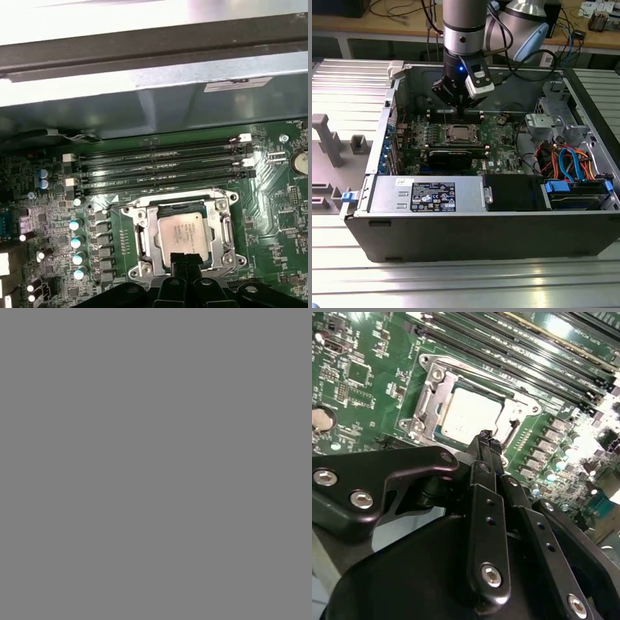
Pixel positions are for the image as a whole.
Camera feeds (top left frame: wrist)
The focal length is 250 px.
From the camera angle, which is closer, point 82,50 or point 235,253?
point 82,50

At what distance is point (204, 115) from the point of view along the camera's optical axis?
0.578ft

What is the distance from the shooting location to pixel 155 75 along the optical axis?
78mm

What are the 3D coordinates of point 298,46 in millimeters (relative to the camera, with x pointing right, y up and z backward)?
(45, 34, -77)

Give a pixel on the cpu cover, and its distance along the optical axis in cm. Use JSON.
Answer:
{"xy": [142, 226], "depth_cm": 21.9}

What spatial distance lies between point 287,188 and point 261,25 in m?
0.180

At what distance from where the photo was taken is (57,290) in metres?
0.221

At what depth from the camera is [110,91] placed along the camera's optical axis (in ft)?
0.259

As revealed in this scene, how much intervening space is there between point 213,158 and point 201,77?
0.151 metres

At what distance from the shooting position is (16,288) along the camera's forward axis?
0.215 metres

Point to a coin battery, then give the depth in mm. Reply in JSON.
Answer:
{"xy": [302, 162], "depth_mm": 214}

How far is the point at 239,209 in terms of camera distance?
21.9 cm

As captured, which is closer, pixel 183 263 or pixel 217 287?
pixel 217 287

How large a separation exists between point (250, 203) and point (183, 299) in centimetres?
14.8

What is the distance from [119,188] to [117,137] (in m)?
0.046

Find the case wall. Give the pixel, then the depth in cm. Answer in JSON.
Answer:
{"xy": [154, 96], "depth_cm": 12.2}

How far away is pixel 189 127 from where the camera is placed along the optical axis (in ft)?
0.693

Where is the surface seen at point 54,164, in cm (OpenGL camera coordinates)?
(-8.8, -0.9, -23.0)

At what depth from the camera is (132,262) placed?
0.220 m

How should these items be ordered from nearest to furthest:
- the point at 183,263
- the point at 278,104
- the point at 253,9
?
1. the point at 183,263
2. the point at 278,104
3. the point at 253,9
